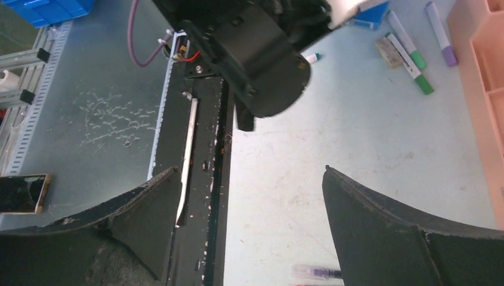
### In the camera image, with column numbers increasing leftward, does the green marker @ column 419, row 77 have a larger or smaller column number than the gripper?
smaller

### If the wrist turned the camera toward the white marker @ column 447, row 50, would it be turning left or right?
right

